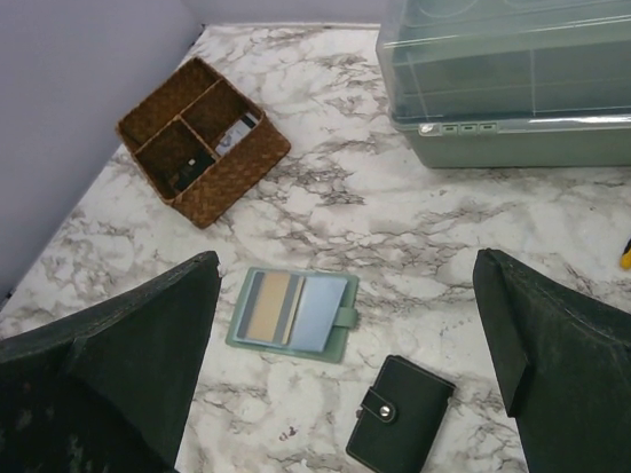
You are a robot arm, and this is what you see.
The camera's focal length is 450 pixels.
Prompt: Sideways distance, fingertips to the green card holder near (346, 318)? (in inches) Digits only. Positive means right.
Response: -0.7

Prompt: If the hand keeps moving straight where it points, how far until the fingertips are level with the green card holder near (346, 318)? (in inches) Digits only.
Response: 5.9

